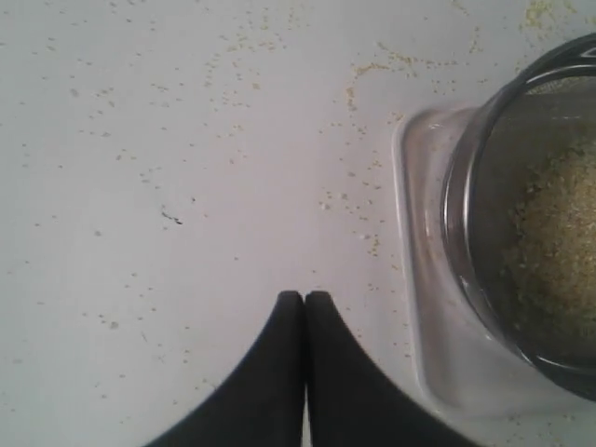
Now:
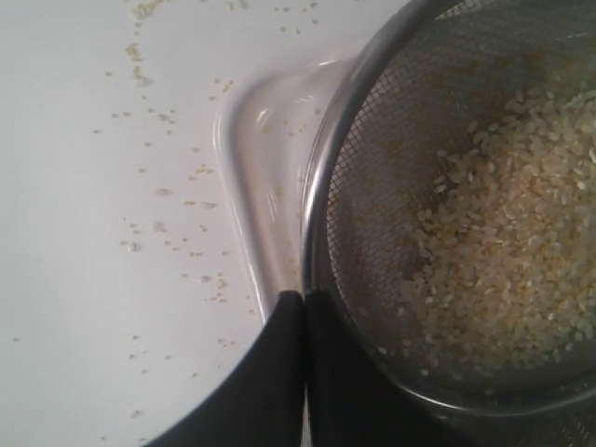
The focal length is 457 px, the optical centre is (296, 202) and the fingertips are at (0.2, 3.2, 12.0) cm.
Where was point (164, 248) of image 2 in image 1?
[344, 210]
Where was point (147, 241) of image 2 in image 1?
[335, 204]
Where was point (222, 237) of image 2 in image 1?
[381, 210]
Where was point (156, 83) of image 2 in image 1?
[359, 110]
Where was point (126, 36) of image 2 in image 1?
[347, 83]
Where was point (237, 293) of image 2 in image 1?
[385, 251]
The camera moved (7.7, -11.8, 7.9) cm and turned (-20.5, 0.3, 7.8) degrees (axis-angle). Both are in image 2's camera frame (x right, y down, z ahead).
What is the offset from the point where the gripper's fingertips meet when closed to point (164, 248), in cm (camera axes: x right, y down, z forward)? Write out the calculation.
Match in image 1: (344, 210)
Lens distortion: small
With the camera's turn undone = (344, 210) rotated by (20.5, -0.3, -7.8) degrees = (334, 34)
Parallax in y = 34 - 248 = -214 px
Pixels from centre = 34 - 202 = -168 px
Depth = (focal length · move down - pixels from centre · move ahead) / parallax = (457 · (-11.8) - (-168) · 7.9) / (-214) = (-5392.6 - (-1327.2)) / (-214) = -4065.4 / (-214) = 19.0 cm
Right of the camera = (x - centre x) · depth / focal length = (164 - 296) · 19.0 / 457 = -5.5 cm
Down from the camera = (y - centre y) · depth / focal length = (248 - 202) · 19.0 / 457 = 1.9 cm
Offset = (right, down, depth) - fingertips = (-5.5, 1.9, 19.0) - (0.2, 3.2, 12.0) = (-5.7, -1.3, 7.0) cm
If I closed now, would that point be between the fingertips? no
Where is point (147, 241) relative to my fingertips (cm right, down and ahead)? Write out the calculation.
Match in image 1: (335, 204)
Lens distortion: small
With the camera's turn undone = (335, 204) rotated by (20.5, -0.3, -7.8) degrees = (323, 28)
Parallax in y = 28 - 241 = -213 px
Pixels from centre = 28 - 202 = -174 px
Depth = (focal length · move down - pixels from centre · move ahead) / parallax = (457 · (-11.8) - (-174) · 7.9) / (-213) = (-5392.6 - (-1374.6)) / (-213) = -4018 / (-213) = 18.9 cm
Right of the camera = (x - centre x) · depth / focal length = (147 - 296) · 18.9 / 457 = -6.2 cm
Down from the camera = (y - centre y) · depth / focal length = (241 - 202) · 18.9 / 457 = 1.6 cm
Offset = (right, down, depth) - fingertips = (-6.2, 1.6, 18.9) - (0.2, 3.2, 12.0) = (-6.4, -1.6, 6.9) cm
If I closed now, would that point be between the fingertips? no
